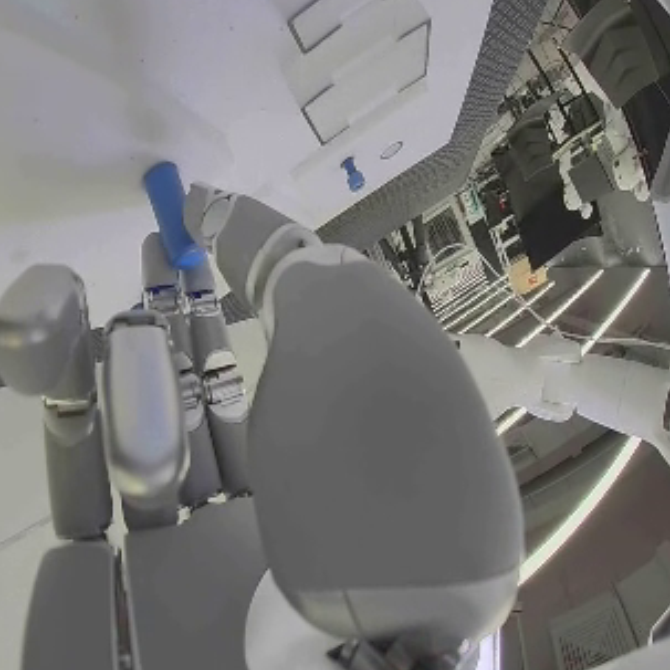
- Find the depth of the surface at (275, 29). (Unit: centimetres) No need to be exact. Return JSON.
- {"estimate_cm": 9}
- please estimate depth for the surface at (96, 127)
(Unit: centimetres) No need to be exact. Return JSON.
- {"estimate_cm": 7}
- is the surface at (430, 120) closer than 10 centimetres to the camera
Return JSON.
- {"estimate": false}
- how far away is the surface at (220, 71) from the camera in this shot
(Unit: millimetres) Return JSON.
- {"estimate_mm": 90}
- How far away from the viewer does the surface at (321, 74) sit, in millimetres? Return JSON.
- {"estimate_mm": 112}
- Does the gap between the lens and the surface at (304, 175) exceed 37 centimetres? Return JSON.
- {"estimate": false}
